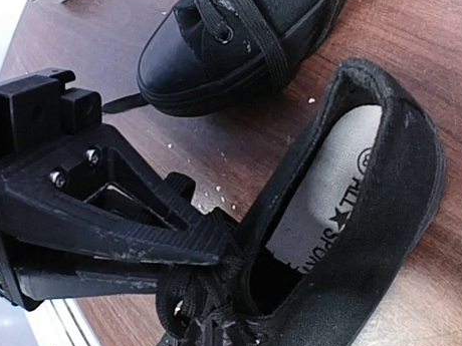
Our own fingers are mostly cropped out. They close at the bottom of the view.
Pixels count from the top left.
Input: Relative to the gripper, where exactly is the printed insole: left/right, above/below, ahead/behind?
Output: Right by 3.9 cm, up by 1.6 cm and forward by 4.0 cm.
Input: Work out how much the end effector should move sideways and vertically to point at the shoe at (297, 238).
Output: Right by 3.3 cm and up by 0.5 cm.
